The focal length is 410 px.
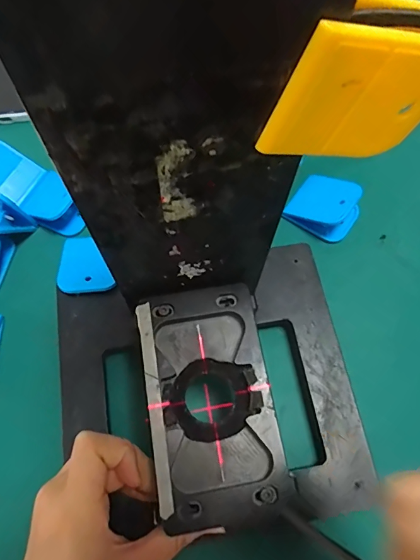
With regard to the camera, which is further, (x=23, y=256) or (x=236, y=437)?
(x=23, y=256)

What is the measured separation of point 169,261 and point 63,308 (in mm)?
122

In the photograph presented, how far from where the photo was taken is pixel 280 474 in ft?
0.720

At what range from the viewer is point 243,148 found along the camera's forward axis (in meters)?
0.147

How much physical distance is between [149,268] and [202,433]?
99 millimetres

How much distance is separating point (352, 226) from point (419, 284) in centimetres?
7.2

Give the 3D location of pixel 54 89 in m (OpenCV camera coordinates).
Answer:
(-0.042, -0.051, 0.112)

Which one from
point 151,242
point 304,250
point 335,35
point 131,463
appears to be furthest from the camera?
point 304,250

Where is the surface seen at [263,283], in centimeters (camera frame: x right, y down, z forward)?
(4.1, 0.3, 31.8)

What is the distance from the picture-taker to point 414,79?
0.412ft

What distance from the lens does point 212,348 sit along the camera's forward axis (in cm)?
25.7

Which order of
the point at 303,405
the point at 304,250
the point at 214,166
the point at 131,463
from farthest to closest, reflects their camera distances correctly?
the point at 304,250 > the point at 303,405 > the point at 131,463 > the point at 214,166

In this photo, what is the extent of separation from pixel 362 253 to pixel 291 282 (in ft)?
0.250

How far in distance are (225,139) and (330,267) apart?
0.739ft

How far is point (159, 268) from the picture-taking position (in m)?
0.231

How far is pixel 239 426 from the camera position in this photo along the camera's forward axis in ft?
0.780

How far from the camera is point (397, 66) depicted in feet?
0.394

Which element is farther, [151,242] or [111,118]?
[151,242]

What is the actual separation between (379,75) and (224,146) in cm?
5.3

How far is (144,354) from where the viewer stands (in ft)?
0.794

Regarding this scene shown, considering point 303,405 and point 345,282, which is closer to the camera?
point 303,405

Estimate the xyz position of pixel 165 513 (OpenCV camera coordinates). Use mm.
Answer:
(-23, 120, 213)

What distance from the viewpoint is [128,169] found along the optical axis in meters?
0.148
